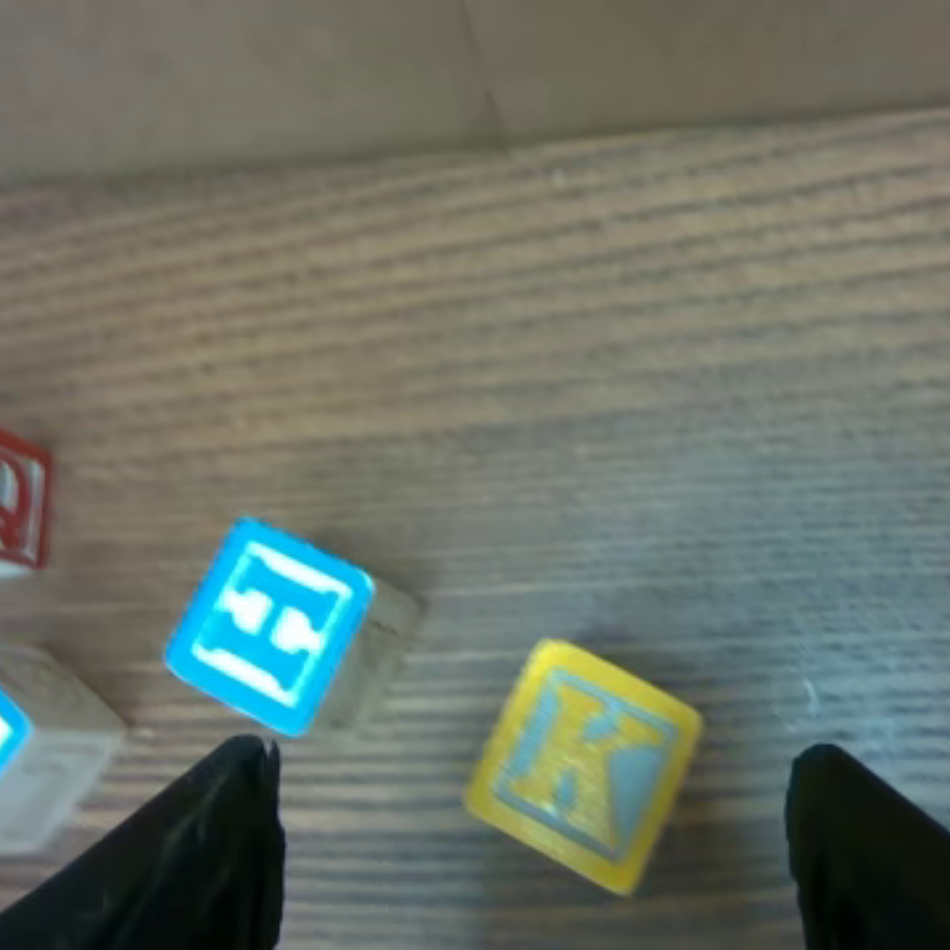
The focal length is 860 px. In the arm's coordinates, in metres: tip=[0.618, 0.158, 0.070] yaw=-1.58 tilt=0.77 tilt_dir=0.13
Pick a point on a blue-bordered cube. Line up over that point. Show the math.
Blue-bordered cube: pixel (294, 634)
Spot straight below the gripper: (595, 779)
Offset right in the image ~ -0.052 m
Offset up in the image ~ 0.024 m
Image right, in the arm's axes = (cos(yaw), sin(yaw)) = (cos(-1.58), sin(-1.58)) = (-0.009, -1.000)
Image up, in the arm's axes = (-sin(yaw), cos(yaw)) = (1.000, -0.009)
Move = offset right * image right + offset up * image up = -0.052 * (-0.009, -1.000) + 0.024 * (1.000, -0.009) = (0.024, 0.052) m
New position = tip + move = (0.618, 0.158) + (0.024, 0.052) = (0.642, 0.210) m
Distance to move = sqrt(0.024**2 + 0.052**2) = 0.057 m
Lined up before moving (within 0.02 m)? 0.057 >= 0.02, so no
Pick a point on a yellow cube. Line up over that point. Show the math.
Yellow cube: pixel (595, 737)
Spot straight below the gripper: (595, 779)
Offset right in the image ~ 0.000 m
Offset up in the image ~ 0.006 m
Image right, in the arm's axes = (cos(yaw), sin(yaw)) = (cos(-1.58), sin(-1.58)) = (-0.009, -1.000)
Image up, in the arm's axes = (-sin(yaw), cos(yaw)) = (1.000, -0.009)
Move = offset right * image right + offset up * image up = 0.000 * (-0.009, -1.000) + 0.006 * (1.000, -0.009) = (0.006, 0.000) m
New position = tip + move = (0.618, 0.158) + (0.006, 0.000) = (0.624, 0.158) m
Distance to move = sqrt(0.006**2 + 0.000**2) = 0.006 m
Lined up before moving (within 0.02 m)? 0.006 < 0.02, so yes
